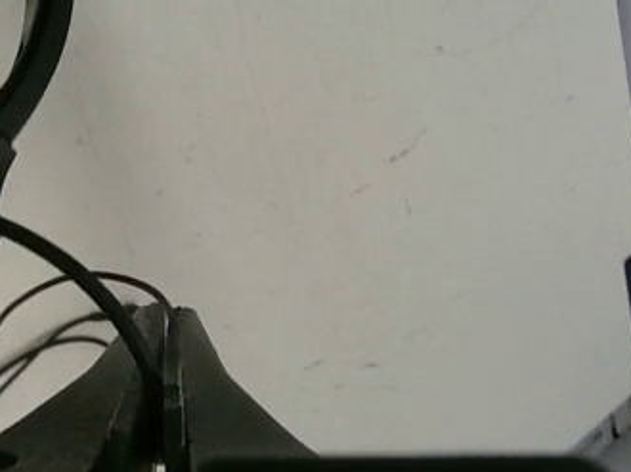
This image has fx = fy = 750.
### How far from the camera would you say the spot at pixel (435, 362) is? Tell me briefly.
Roughly 0.495 metres.

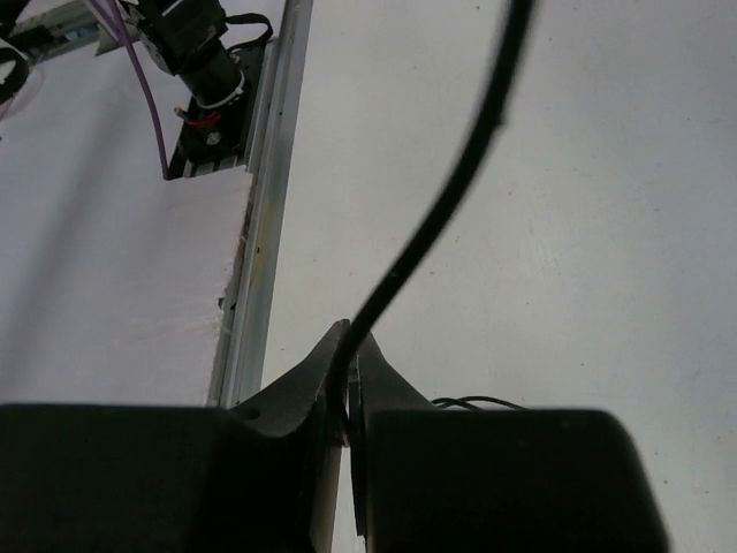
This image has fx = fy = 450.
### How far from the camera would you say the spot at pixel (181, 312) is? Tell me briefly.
Roughly 0.398 metres.

